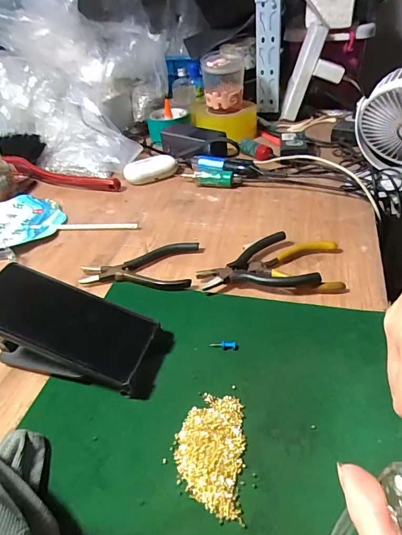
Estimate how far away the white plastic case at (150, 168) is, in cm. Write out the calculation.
Edge pixels: (124, 176), (177, 162)
Physical size across the view ≈ 9.7 cm
Size in the image = √((177 - 124)² + (176 - 162)²) = 55 px
Focal length ≈ 370 px
Distance from the camera = focal length · physical size / size in the image = 370 · 9.7 / 55 = 65.3 cm
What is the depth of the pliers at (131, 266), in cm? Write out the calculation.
Edge pixels: (78, 280), (191, 280)
Physical size across the view ≈ 14.0 cm
Size in the image = 191 - 78 = 113 px
Distance from the camera = focal length · physical size / size in the image = 370 · 14.0 / 113 = 45.8 cm
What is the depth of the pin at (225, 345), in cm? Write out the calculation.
Edge pixels: (209, 345), (237, 345)
Physical size across the view ≈ 2.7 cm
Size in the image = 237 - 209 = 28 px
Distance from the camera = focal length · physical size / size in the image = 370 · 2.7 / 28 = 35.7 cm
